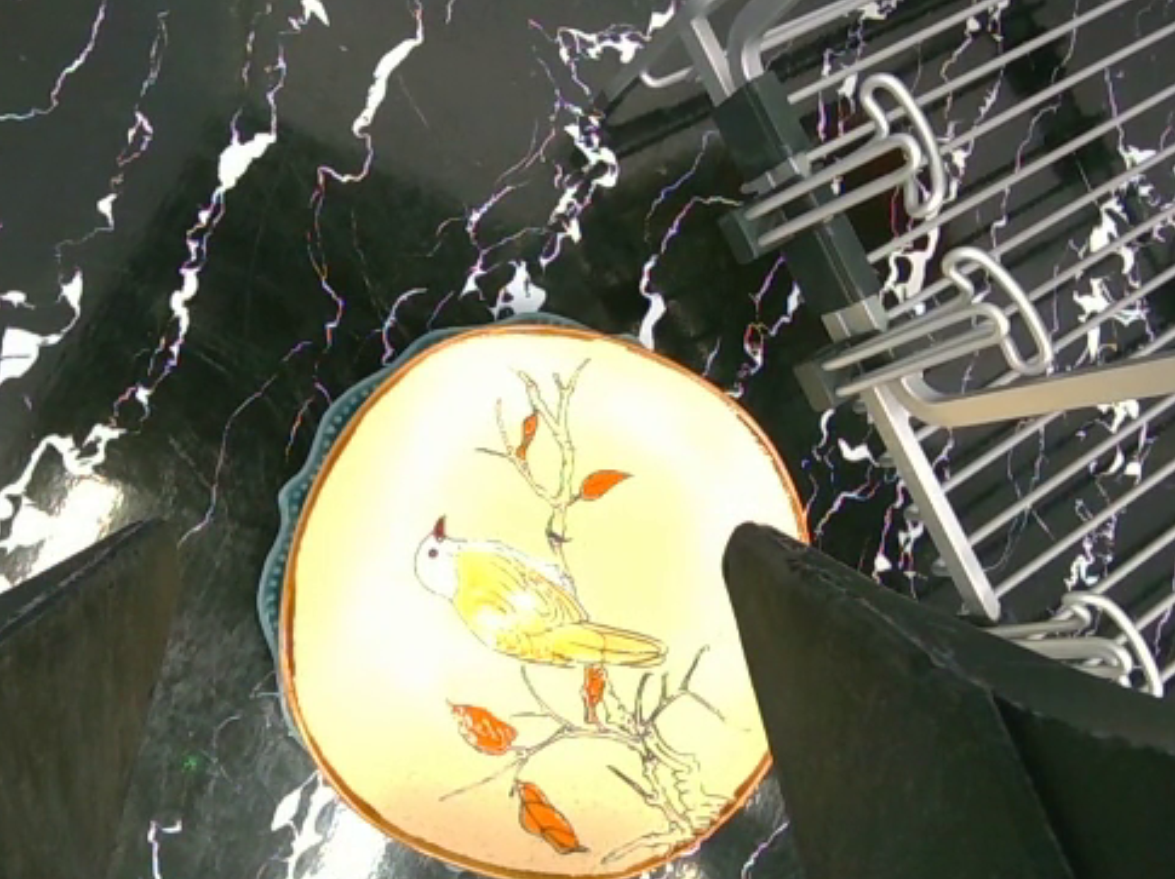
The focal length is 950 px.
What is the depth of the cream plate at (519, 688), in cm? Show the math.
Actual size ≈ 19.3 cm
Opposite edges: (491, 872), (582, 330)
Apparent size = √((582 - 491)² + (872 - 330)²) = 550 px
Distance = focal length · actual size / apparent size = 950 · 19.3 / 550 = 33.3 cm
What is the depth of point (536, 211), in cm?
38.9
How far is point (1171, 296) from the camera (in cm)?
46.3
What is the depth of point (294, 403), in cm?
35.9
